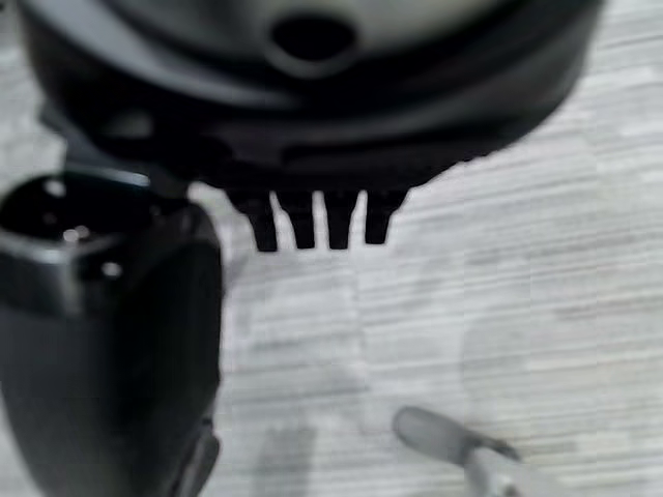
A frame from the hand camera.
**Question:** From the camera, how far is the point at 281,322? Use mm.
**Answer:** It's about 675 mm away.

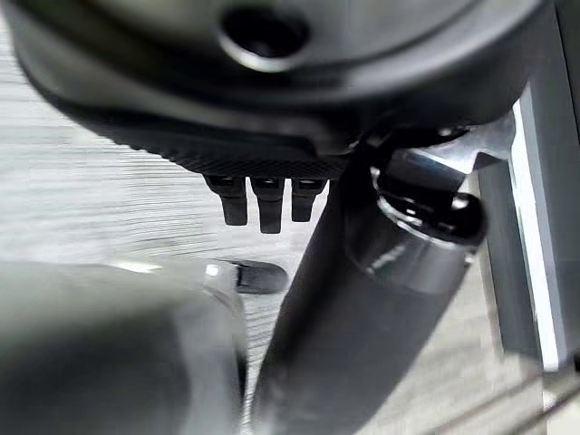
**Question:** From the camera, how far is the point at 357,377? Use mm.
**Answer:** It's about 90 mm away.

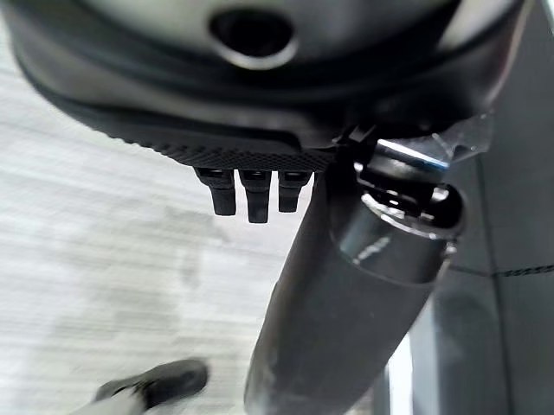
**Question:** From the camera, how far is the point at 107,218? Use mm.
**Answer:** It's about 566 mm away.

